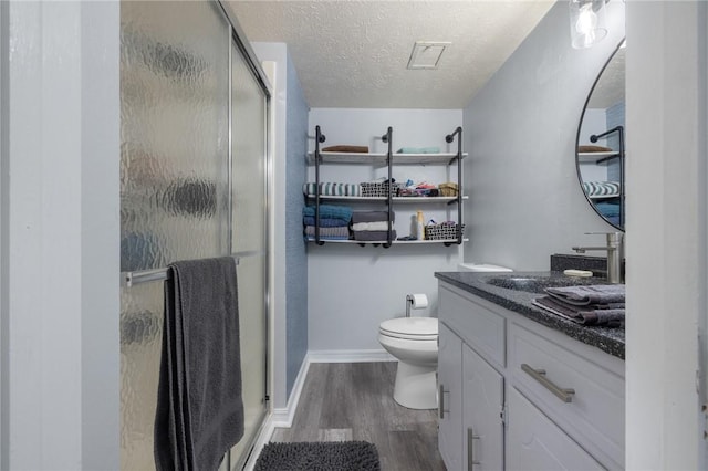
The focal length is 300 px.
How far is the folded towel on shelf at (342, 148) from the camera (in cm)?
228.9
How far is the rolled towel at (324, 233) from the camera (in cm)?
225.2
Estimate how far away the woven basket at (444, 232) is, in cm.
233.0
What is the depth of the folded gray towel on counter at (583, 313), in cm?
54.3
